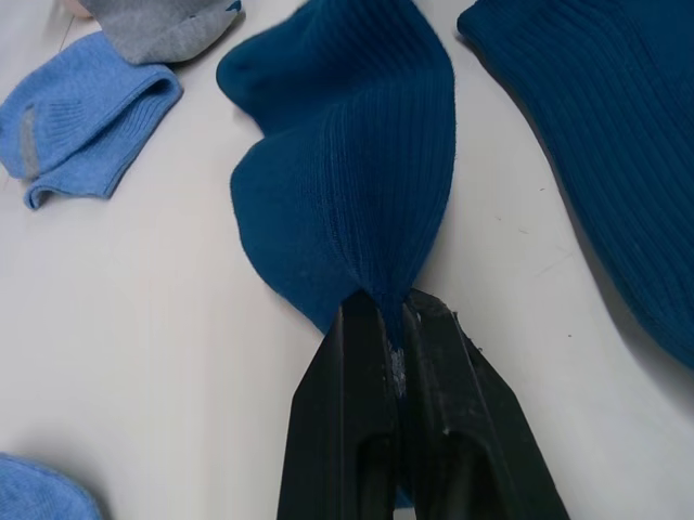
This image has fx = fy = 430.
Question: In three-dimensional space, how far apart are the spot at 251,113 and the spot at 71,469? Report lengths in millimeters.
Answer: Looks like 152 millimeters.

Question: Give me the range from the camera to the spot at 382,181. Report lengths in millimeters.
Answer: 101 millimeters from the camera.

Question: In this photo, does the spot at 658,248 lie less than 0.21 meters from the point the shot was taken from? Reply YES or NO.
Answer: YES.

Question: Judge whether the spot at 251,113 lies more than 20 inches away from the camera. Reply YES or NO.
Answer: NO.

